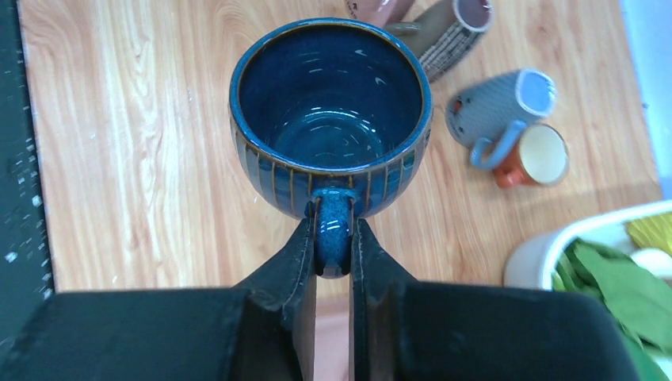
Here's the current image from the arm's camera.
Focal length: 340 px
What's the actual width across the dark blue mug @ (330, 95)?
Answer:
Somewhere near 8.7 cm.
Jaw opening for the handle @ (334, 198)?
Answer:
Probably around 1.3 cm.
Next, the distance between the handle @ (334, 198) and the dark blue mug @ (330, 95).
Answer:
~6.8 cm
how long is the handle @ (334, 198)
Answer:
around 3.3 cm
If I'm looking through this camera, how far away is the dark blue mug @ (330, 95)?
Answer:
Looks like 17.3 cm.
